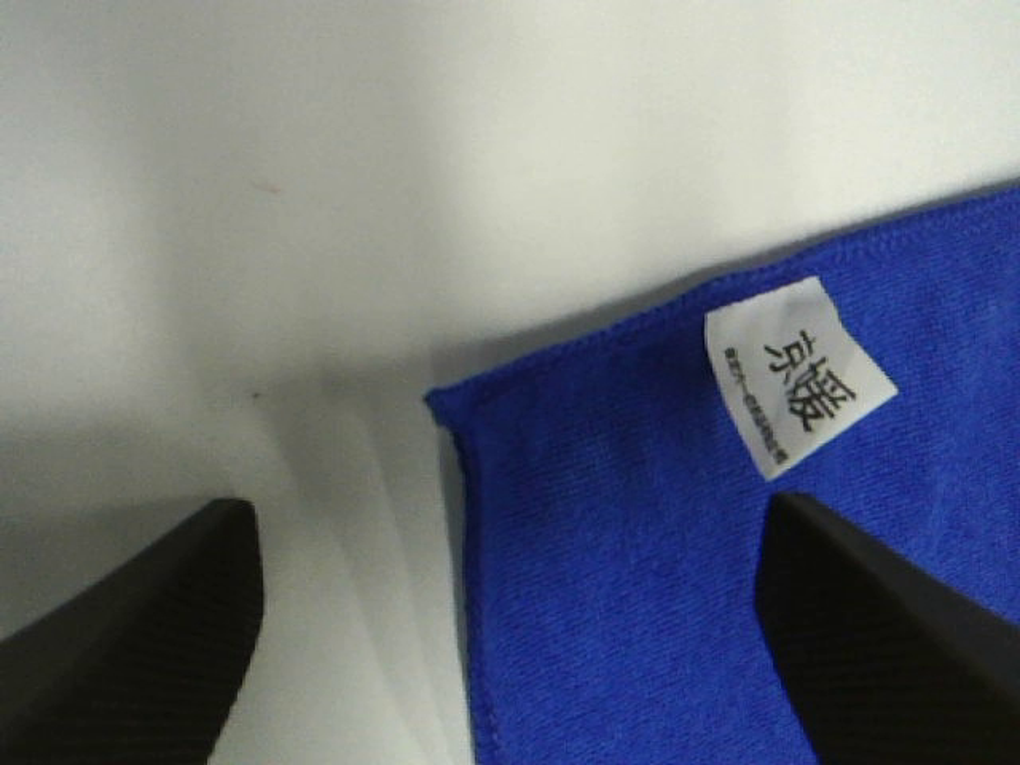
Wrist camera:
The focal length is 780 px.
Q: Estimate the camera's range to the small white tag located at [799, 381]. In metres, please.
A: 0.146
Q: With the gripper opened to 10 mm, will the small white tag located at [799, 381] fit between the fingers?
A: Nope
